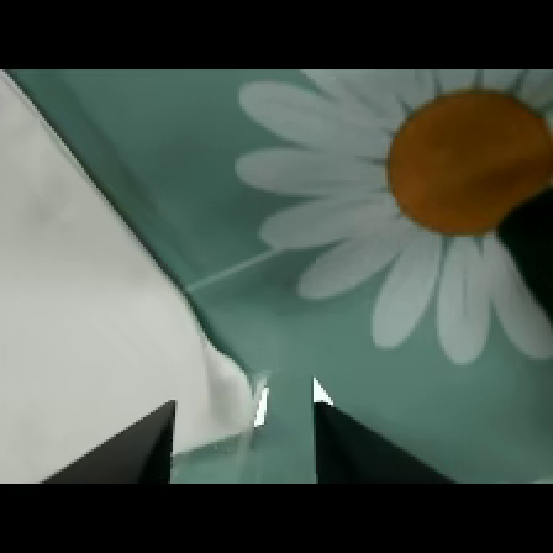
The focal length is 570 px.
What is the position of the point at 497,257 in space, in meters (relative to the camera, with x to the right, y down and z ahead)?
(0.071, -0.014, 0.156)

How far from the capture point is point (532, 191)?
0.142 m

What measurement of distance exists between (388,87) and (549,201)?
49 mm

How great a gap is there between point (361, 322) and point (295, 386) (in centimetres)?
4.0

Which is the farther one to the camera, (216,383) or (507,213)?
(216,383)

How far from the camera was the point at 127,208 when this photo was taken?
188 millimetres

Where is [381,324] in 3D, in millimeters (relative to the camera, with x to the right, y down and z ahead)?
(45, 5, 182)

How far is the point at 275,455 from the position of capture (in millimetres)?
234

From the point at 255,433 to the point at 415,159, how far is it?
12.8 cm

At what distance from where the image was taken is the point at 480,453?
0.198 metres

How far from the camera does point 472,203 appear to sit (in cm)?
14.9

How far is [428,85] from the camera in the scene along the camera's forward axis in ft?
0.451

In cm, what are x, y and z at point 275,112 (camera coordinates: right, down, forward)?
(1.0, -5.3, 15.4)

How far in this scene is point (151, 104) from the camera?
166 mm

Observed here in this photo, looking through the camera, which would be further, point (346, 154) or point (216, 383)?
point (216, 383)

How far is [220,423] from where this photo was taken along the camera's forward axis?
224mm

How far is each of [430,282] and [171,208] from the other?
0.084 m

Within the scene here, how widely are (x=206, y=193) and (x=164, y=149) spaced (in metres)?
0.018

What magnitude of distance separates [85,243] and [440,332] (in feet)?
0.408

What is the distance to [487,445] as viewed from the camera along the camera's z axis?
195 millimetres
